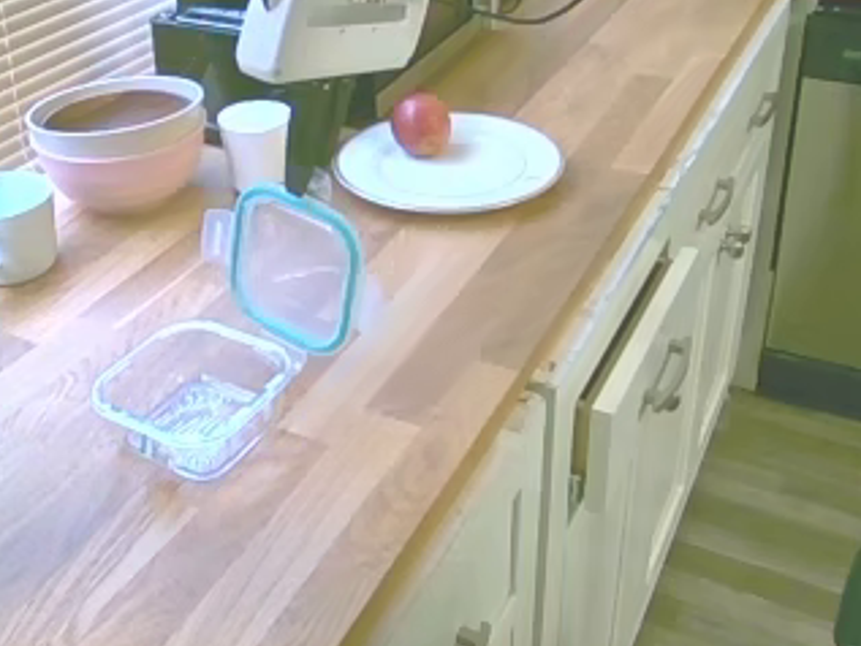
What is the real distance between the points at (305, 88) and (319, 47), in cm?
5.4
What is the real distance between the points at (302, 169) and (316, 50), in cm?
11.3
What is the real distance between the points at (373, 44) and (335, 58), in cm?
5.0
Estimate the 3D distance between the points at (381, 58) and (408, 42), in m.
0.04
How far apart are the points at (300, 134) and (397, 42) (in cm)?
10.9
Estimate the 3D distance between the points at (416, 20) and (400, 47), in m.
0.03
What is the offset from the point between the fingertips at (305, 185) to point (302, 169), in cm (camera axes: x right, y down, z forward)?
-0.2, -1.3, -1.4
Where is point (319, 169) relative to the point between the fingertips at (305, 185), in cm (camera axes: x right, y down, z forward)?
1.1, -1.3, -1.4
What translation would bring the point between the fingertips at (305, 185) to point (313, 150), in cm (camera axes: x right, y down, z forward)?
0.6, -2.7, -2.7
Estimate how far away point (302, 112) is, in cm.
80.7
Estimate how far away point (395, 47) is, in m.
0.84
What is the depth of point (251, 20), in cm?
72.2
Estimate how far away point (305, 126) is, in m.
0.81
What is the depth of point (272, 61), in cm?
71.5
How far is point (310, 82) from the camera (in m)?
0.79
